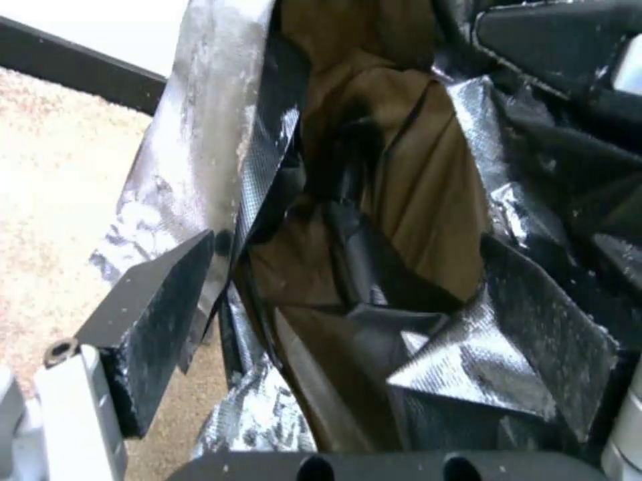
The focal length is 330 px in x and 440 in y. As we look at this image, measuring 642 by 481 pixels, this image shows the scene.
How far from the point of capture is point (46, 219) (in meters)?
0.360

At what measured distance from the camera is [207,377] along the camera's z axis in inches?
14.15

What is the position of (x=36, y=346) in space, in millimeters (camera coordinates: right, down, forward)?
(-270, 74, 306)

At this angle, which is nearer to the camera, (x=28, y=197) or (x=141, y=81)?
(x=28, y=197)

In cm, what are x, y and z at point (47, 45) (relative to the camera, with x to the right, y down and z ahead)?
(-35.3, -19.2, 41.8)

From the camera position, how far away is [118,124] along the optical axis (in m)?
0.460

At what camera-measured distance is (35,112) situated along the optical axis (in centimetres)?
40.9

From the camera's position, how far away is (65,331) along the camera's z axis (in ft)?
1.054

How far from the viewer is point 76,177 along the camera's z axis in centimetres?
39.7

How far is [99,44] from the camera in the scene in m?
0.436

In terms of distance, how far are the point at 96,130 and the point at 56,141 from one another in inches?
1.87

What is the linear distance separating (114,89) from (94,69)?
0.029 meters

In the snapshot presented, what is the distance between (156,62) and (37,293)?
0.911 ft

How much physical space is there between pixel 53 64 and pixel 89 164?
0.120m

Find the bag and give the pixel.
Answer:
(268, 167)

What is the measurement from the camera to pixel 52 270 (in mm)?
341
